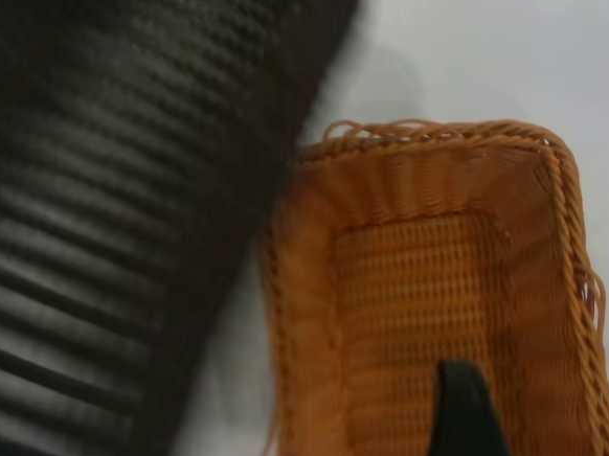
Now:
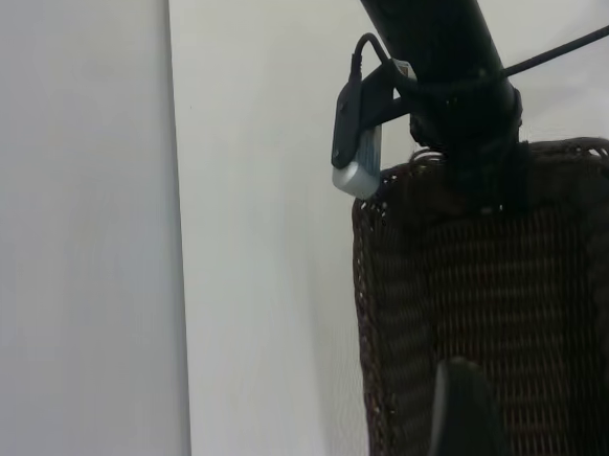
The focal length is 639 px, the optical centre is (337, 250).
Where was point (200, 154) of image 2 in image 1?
out of view
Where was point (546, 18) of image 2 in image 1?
out of view
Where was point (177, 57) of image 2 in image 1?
out of view
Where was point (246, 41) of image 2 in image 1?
out of view
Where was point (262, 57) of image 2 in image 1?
out of view
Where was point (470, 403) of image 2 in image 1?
on the gripper
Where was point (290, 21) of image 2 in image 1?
out of view
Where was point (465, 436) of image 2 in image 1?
on the gripper
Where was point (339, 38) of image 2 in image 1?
out of view
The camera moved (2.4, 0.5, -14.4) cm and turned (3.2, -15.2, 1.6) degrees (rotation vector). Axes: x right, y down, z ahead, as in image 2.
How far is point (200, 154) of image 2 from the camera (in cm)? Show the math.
In image 1: out of view, so can't triangulate
Estimated depth ≈ 68.8 cm
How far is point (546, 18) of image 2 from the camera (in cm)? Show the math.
In image 1: out of view, so can't triangulate
Estimated depth ≈ 59.3 cm
